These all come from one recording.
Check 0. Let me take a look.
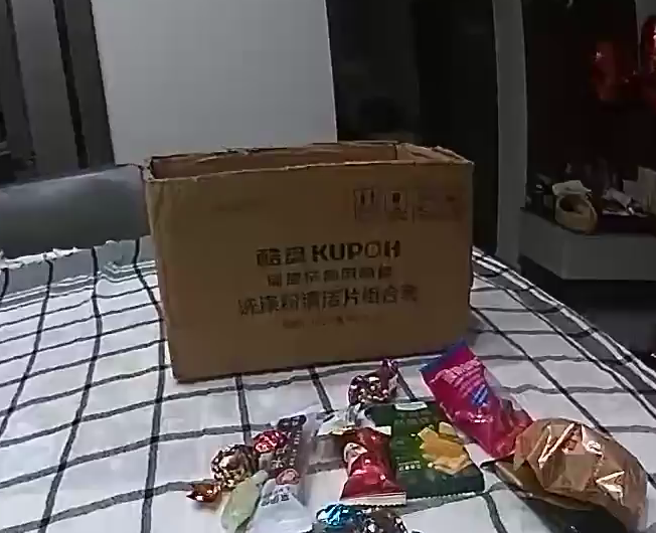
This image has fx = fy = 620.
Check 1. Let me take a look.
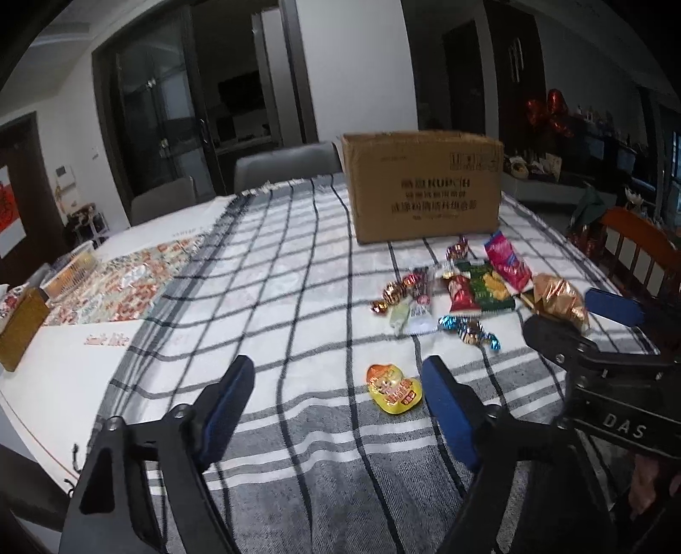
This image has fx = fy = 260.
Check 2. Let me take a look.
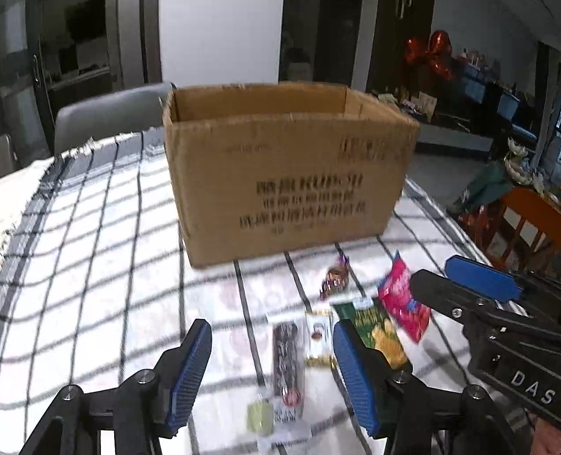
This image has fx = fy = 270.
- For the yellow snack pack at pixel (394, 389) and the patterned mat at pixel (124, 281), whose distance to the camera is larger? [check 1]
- the patterned mat
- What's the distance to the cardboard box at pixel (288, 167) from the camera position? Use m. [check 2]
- It's roughly 0.219 metres from the lens.
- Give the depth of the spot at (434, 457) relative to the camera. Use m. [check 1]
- Looks like 0.148 metres.
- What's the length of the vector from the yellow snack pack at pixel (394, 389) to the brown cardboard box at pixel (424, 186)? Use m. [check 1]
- Around 0.267 metres, point to point.
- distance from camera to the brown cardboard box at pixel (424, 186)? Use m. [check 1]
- Somewhere near 0.323 metres.
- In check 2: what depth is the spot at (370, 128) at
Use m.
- 0.215 metres from the camera.
